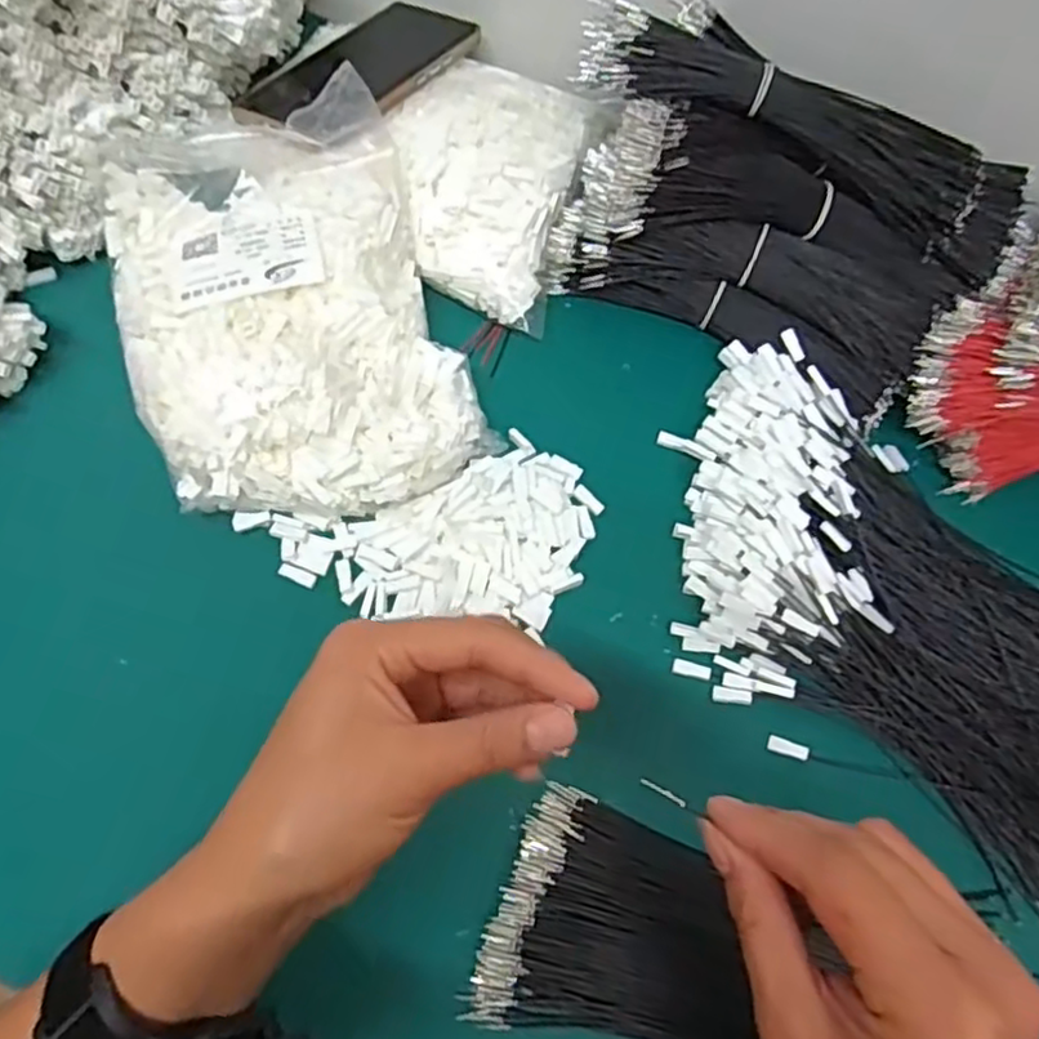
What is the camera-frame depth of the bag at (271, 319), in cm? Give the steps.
Edge pixels: (217, 123), (348, 516)
Real size parallel to the image plane ≈ 23.0 cm
Size in pixels = √((348 − 217)² + (516 − 123)²) = 414 px
Focal length ≈ 820 px
Depth = focal length × real size / size in pixels = 820 × 23.0 / 414 = 45.6 cm
